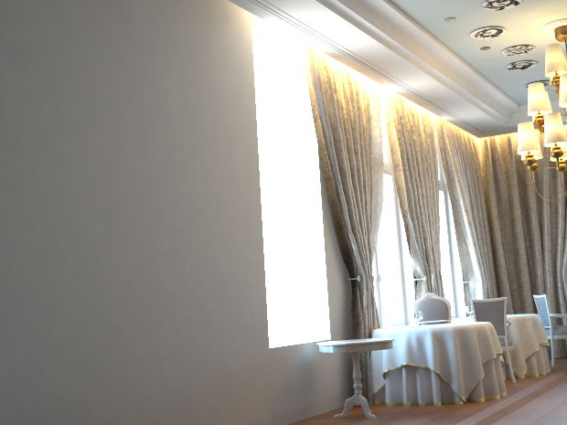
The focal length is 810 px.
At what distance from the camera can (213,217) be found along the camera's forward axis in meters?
7.43

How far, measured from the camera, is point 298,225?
9.53 m

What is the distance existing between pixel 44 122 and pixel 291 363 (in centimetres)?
387

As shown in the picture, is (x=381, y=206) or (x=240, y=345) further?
(x=381, y=206)

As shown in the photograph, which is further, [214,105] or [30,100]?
[214,105]

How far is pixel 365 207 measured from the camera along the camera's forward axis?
10.1 meters

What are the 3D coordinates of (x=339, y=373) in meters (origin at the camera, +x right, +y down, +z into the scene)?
(0.64, 1.83, 9.32)

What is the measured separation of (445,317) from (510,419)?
3.31 m

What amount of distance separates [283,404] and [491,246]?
7.95m

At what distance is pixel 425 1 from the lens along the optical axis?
8.63 meters

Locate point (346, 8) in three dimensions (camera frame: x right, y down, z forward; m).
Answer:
(0.64, -2.08, 8.17)

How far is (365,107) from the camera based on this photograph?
10.6m

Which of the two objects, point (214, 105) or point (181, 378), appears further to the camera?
point (214, 105)

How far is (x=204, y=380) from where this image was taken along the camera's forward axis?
704 cm

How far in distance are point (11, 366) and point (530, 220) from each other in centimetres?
1108

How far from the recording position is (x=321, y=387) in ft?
29.2

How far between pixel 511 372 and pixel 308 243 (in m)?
3.38

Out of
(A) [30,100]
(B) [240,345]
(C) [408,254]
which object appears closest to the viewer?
(A) [30,100]

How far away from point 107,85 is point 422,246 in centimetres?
657

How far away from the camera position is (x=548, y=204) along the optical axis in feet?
46.9

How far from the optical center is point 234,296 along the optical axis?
24.9ft

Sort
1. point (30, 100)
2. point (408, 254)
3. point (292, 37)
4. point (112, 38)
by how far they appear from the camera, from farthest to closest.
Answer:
point (408, 254), point (292, 37), point (112, 38), point (30, 100)

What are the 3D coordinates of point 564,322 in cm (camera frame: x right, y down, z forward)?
(457, 178, 1314)
